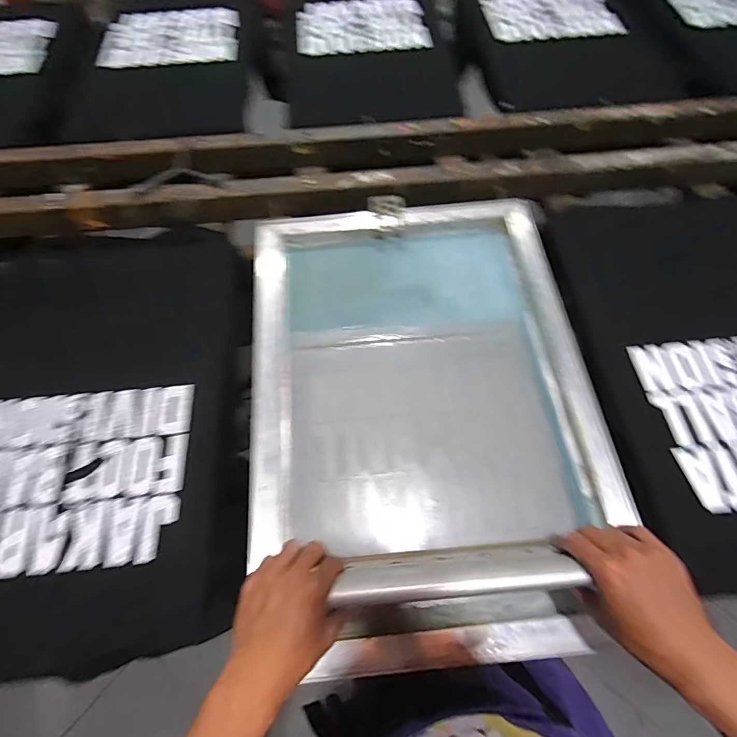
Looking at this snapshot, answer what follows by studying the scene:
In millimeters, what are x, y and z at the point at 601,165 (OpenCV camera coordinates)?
(434, -378, 765)

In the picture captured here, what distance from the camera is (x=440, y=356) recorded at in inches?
23.71

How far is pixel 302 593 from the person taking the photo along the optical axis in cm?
36.8

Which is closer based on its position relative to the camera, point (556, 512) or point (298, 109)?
point (556, 512)

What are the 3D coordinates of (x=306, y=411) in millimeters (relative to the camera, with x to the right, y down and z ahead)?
(-88, 61, 583)

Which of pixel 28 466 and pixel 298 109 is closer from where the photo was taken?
pixel 28 466

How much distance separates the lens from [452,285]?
0.689 m

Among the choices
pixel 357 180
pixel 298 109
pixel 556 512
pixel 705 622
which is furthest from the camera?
pixel 298 109

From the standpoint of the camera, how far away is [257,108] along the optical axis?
0.905 m

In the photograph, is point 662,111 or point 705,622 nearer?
point 705,622

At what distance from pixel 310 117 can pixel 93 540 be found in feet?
2.814

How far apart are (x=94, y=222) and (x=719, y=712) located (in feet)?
3.369

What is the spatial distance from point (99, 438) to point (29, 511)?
0.385ft

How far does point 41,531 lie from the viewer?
0.528m

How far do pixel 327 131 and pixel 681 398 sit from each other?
79.2cm

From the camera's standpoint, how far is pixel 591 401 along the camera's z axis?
1.838 feet

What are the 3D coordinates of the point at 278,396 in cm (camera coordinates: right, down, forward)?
(-13.1, 4.1, 59.9)

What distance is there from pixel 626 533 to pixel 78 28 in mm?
1486

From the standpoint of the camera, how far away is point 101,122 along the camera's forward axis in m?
1.061

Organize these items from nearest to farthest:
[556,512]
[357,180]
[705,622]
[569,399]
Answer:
1. [705,622]
2. [556,512]
3. [569,399]
4. [357,180]

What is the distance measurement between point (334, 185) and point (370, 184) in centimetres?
6.4

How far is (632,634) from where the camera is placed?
1.142ft

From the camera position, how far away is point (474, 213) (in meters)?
0.723
